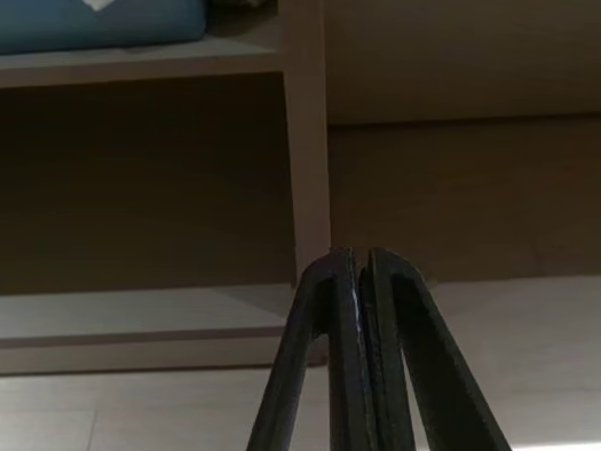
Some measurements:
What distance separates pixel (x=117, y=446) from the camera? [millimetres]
867
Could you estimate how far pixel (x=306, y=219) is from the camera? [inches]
30.9
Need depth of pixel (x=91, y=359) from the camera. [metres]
0.932
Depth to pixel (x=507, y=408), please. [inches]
34.5
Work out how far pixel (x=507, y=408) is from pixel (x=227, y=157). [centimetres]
56.3
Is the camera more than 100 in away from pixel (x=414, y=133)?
No.
